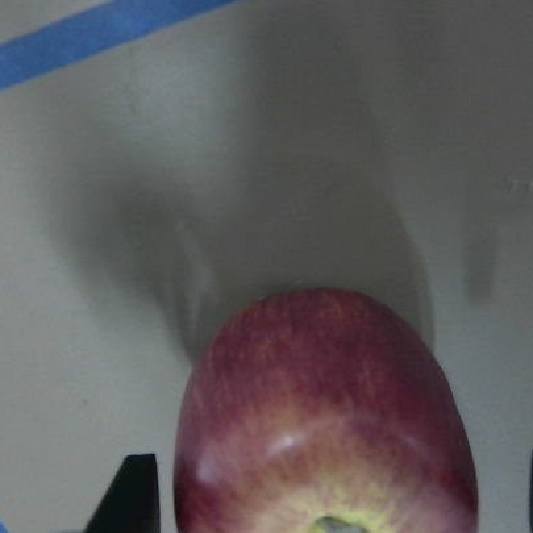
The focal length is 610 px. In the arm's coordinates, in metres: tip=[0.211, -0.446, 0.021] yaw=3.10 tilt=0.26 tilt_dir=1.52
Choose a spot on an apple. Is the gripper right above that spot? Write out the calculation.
Apple: pixel (323, 448)
Spot straight below the gripper: (333, 396)
Gap right in the image ≈ -0.005 m
Gap up in the image ≈ 0.030 m, ignoring height (the point only appears below the landing spot because of the viewpoint)
Image right, in the arm's axes = (cos(yaw), sin(yaw)) = (cos(3.10), sin(3.10)) = (-0.999, 0.042)
Image up, in the arm's axes = (-sin(yaw), cos(yaw)) = (-0.042, -0.999)
Move = gap right × image right + gap up × image up = -0.005 × (-0.999, 0.042) + 0.030 × (-0.042, -0.999) = (0.004, -0.030) m
New position = tip + move = (0.211, -0.446) + (0.004, -0.030) = (0.215, -0.476) m
Length of the move = √(0.004² + (-0.030)²) = 0.030 m
Lined up (within 0.02 m)? 0.030 ≥ 0.02, so no
